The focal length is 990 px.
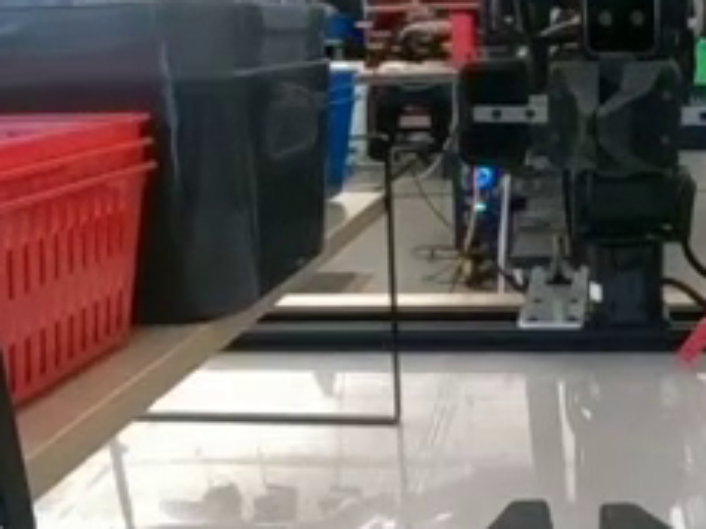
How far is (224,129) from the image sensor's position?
41.1cm

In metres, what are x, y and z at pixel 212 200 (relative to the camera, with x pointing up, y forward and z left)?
(0.024, 0.397, 0.052)

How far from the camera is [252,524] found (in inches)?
18.09

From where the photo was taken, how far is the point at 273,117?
18.17 inches

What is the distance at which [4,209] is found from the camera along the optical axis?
291 millimetres

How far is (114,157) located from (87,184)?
1.9 centimetres

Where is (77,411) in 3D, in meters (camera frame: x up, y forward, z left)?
(-0.047, 0.319, 0.085)

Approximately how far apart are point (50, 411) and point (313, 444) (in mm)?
232

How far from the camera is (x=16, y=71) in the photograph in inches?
15.36

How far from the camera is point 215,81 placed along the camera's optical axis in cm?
40.6

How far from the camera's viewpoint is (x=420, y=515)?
448 mm

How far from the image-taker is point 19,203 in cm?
29.6

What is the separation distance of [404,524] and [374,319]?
0.857 feet

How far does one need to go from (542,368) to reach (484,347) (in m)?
0.06

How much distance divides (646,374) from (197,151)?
0.33m

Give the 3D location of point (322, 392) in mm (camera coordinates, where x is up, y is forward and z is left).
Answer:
(-78, 603, 17)

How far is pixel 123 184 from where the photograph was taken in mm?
373
